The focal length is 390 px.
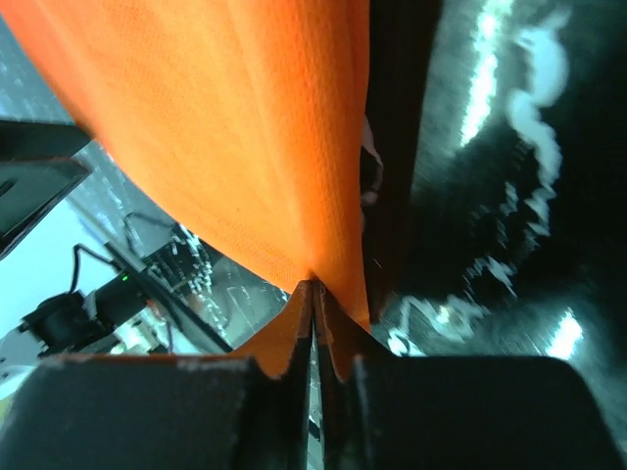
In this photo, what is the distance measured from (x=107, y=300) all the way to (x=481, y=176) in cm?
56.8

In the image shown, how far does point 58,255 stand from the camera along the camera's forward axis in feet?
2.556

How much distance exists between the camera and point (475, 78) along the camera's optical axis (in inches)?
2.59

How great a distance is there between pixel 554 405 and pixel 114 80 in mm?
179

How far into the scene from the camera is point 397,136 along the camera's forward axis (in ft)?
0.280

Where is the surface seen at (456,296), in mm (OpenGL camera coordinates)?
(37, -15, -102)

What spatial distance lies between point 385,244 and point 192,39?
0.257ft

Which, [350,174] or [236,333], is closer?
[350,174]

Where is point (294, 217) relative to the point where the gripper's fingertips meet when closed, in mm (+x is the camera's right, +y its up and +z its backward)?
(-5, 26, 31)

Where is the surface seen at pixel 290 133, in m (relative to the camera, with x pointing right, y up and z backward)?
(-0.006, 0.025, -0.091)

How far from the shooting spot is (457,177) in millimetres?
80

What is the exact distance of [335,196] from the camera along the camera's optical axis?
0.099 meters

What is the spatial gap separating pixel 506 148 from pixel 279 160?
5.5 centimetres

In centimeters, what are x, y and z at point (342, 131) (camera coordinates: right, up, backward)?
(0.6, 2.4, -8.7)

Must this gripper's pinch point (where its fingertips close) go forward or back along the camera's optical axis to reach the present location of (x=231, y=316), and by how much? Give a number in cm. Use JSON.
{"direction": "forward", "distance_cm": 15.3}

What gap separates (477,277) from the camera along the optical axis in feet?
0.304

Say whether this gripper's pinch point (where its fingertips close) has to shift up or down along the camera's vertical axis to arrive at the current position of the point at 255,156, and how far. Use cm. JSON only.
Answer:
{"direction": "up", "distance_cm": 4.5}

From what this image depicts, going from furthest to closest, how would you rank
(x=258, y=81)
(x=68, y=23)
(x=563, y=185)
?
(x=68, y=23), (x=258, y=81), (x=563, y=185)

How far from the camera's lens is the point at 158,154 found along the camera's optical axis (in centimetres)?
17.1

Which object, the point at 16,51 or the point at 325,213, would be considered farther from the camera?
the point at 16,51

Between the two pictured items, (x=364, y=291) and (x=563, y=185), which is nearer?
(x=563, y=185)

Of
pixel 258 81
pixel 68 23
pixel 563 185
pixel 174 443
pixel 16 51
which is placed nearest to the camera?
pixel 174 443

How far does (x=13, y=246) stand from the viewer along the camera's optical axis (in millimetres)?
225

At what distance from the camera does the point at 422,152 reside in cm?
8.3

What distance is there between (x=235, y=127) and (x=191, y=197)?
6.6cm

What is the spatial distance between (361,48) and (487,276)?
0.190ft

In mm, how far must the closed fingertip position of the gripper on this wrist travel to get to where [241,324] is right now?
165
